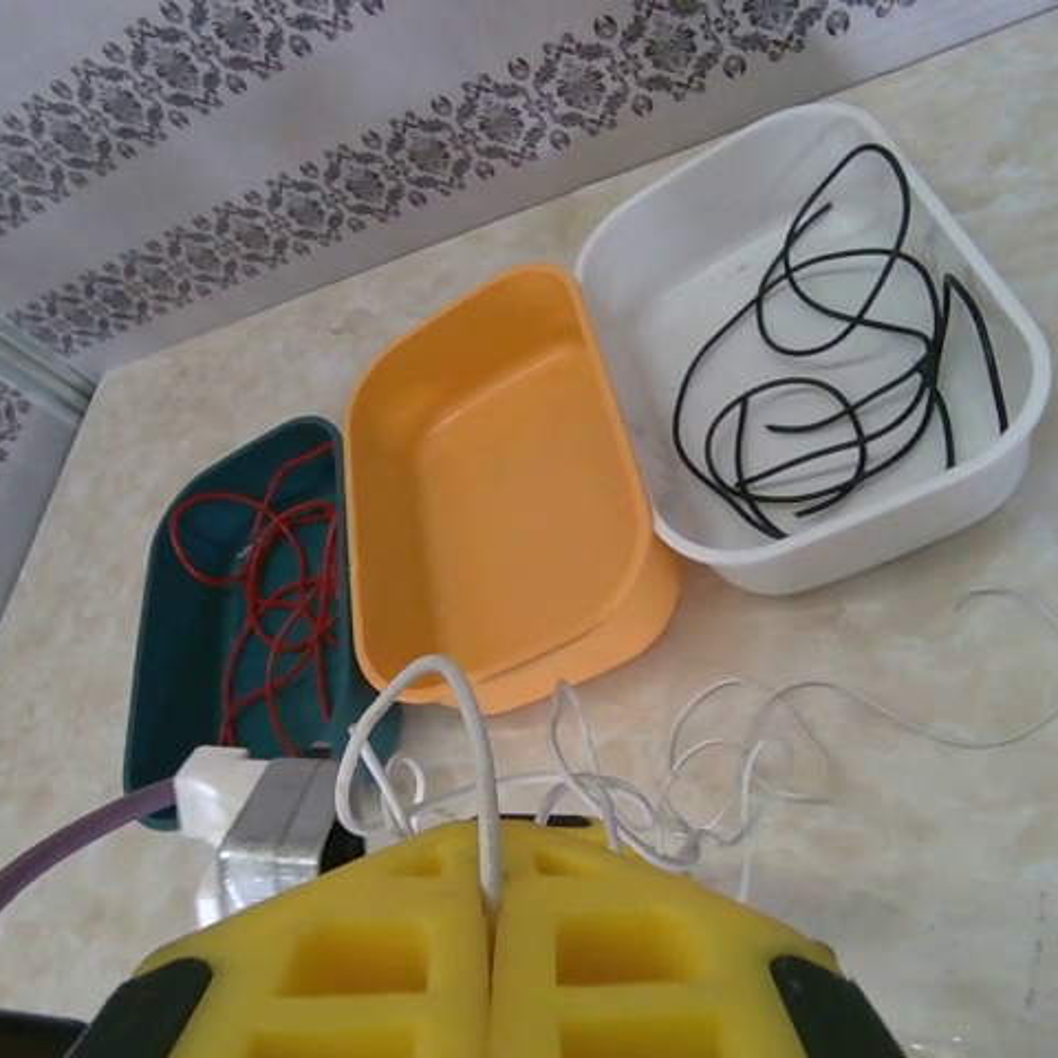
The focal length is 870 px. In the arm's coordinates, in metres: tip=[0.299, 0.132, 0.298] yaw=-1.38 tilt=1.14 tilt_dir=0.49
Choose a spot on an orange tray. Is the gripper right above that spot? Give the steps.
Orange tray: at (503, 545)
Spot straight below the gripper: (931, 1036)
Error right in the picture ≈ -0.155 m
Error up in the picture ≈ 0.251 m
Picture right, in the arm's axes = (cos(yaw), sin(yaw)) = (cos(-1.38), sin(-1.38)) = (0.190, -0.982)
Picture up, in the arm's axes = (-sin(yaw), cos(yaw)) = (0.982, 0.190)
Move = error right * picture right + error up * picture up = -0.155 * (0.190, -0.982) + 0.251 * (0.982, 0.190) = (0.217, 0.200) m
Goal = tip + move = (0.299, 0.132) + (0.217, 0.200) = (0.516, 0.332) m
Length of the move = sqrt(0.217^2 + 0.200^2) = 0.295 m
Lined up (within 0.02 m)? 0.295 >= 0.02, so no
